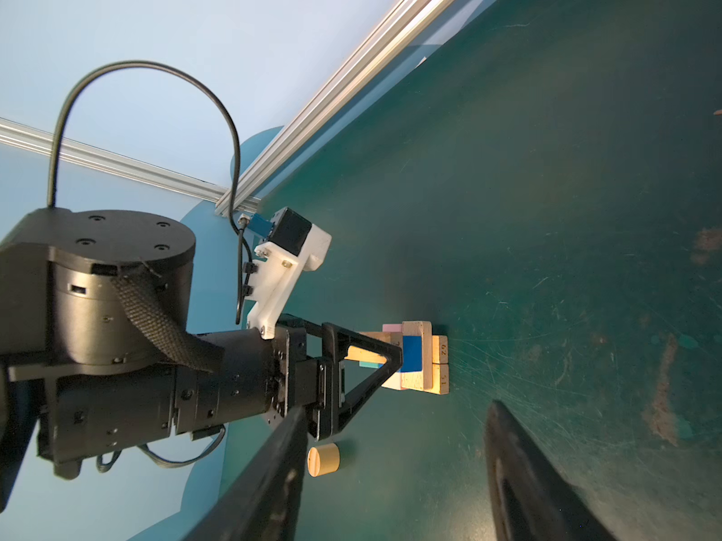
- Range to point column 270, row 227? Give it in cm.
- Around 23.7cm.
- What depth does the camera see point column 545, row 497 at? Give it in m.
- Around 0.061m.
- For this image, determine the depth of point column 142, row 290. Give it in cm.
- Around 15.2cm.
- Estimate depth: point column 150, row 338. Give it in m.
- Around 0.161m.
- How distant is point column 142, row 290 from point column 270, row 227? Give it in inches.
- Around 3.9in.
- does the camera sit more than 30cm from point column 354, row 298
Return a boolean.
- True
